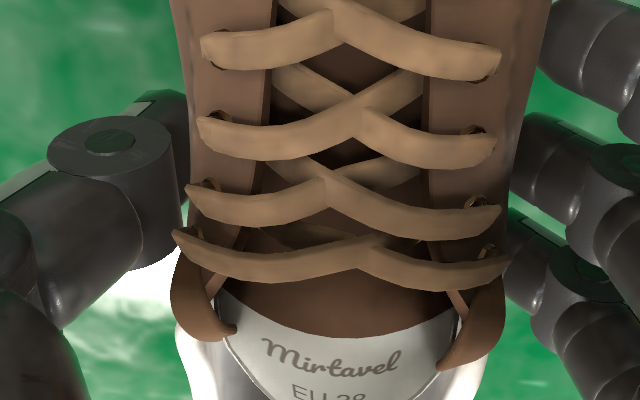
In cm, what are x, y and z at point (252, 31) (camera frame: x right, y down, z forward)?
(-1.0, -2.6, 9.4)

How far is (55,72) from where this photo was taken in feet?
0.861

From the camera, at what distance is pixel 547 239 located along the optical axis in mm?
159

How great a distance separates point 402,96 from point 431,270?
0.029 m

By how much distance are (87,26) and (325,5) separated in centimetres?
18.7

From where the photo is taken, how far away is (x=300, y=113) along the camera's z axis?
109mm

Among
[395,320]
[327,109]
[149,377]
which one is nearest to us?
[327,109]

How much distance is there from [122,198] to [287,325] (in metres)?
0.041

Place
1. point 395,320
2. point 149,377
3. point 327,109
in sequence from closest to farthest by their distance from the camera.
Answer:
point 327,109, point 395,320, point 149,377

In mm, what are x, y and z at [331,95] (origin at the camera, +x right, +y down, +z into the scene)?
(2, -17, 99)

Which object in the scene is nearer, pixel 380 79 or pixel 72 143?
pixel 380 79

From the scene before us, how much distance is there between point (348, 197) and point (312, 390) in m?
0.041

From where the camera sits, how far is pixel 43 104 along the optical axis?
0.892 feet

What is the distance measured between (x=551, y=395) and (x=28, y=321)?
1.127 ft

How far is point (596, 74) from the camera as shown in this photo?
12.4cm

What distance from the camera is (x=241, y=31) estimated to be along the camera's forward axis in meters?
0.100

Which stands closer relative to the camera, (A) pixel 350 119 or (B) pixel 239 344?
(A) pixel 350 119

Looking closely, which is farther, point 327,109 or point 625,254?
point 625,254

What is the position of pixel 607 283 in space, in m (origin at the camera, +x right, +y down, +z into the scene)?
(0.069, 0.020, 0.145)

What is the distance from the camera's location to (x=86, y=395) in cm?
9.0

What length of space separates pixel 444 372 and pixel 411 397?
0.053 m

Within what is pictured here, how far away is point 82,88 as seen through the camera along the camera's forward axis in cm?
26.6

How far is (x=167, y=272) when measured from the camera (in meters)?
0.326
